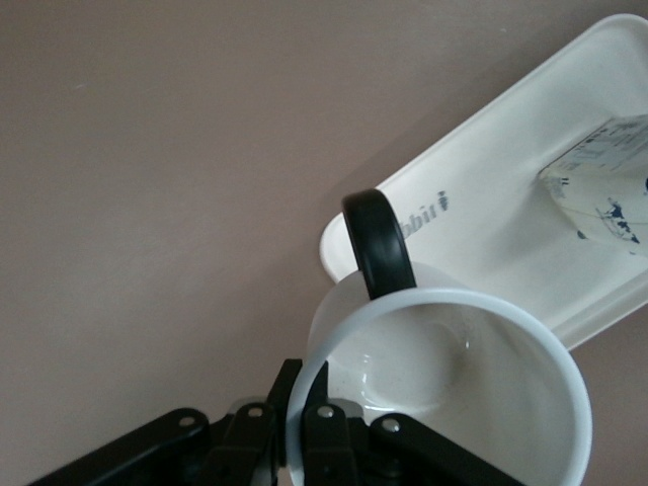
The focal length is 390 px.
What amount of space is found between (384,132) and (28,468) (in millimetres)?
480

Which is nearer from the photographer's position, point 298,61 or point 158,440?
point 158,440

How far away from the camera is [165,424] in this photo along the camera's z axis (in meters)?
0.110

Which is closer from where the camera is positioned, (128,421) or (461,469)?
(461,469)

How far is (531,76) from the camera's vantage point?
12.12 inches

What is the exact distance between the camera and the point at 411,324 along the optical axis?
19.5 centimetres

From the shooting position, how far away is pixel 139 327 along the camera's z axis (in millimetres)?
362

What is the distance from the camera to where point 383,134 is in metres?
0.321

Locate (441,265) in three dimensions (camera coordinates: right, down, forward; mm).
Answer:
(99, 16, 340)

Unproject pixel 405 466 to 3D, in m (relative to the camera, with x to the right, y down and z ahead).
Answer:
(0.020, 0.057, 0.101)

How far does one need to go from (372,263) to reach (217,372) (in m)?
0.296

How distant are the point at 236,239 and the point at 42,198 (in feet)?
0.565

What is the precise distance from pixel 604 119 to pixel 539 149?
5.5 centimetres

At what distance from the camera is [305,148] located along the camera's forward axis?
324 millimetres

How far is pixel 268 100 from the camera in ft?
1.039

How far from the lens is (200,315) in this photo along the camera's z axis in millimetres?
358

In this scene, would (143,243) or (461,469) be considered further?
(143,243)

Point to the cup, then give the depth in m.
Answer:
(446, 390), 0.198 m
